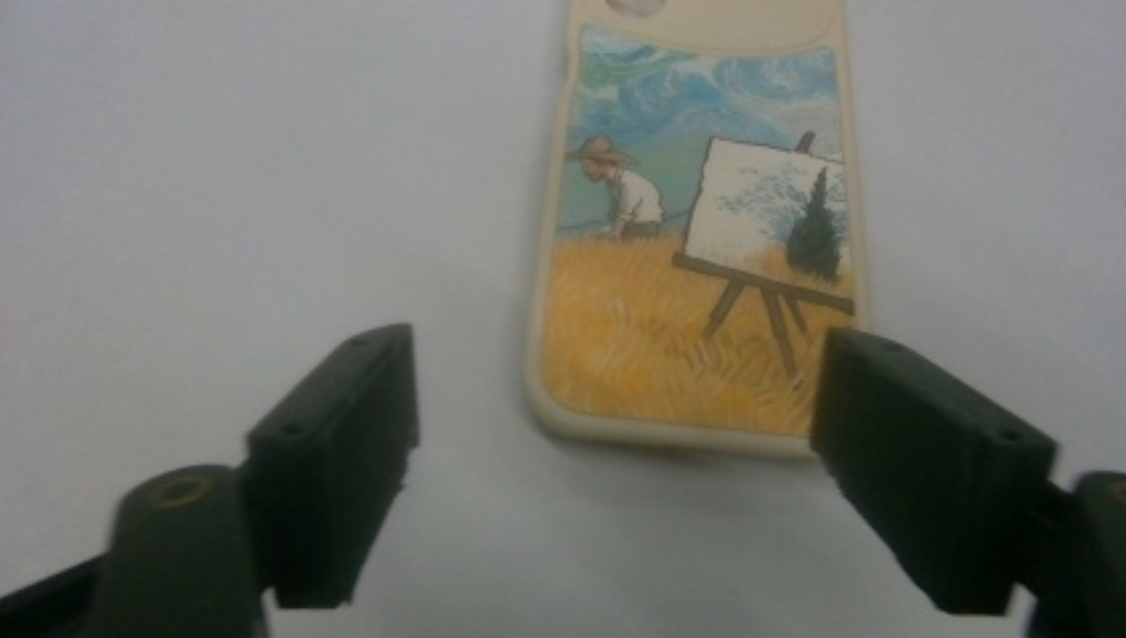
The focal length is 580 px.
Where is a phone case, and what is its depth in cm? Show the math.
Pixel: (702, 272)
Opposite edges: (547, 206), (861, 232)
Apparent span = √((861 - 547)² + (232 - 206)²) = 315 px
Physical span ≈ 8.0 cm
Depth = focal length × physical span / apparent span = 580 × 8.0 / 315 = 14.7 cm
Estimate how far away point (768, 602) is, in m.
0.129
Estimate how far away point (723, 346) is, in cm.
13.2
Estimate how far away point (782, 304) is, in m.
0.136
